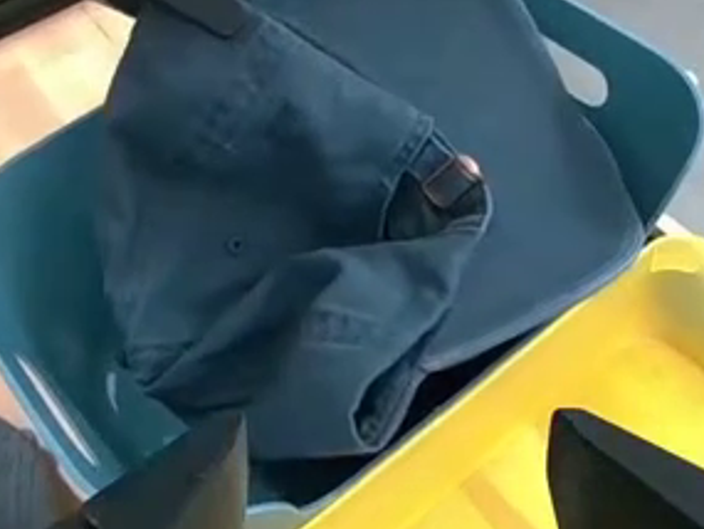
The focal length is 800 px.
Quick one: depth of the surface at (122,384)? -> 14.9 in
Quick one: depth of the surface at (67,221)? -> 13.8 in
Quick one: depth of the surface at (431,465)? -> 13.2 in
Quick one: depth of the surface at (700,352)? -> 14.6 in
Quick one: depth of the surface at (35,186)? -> 13.1 in
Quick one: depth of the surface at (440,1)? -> 14.6 in
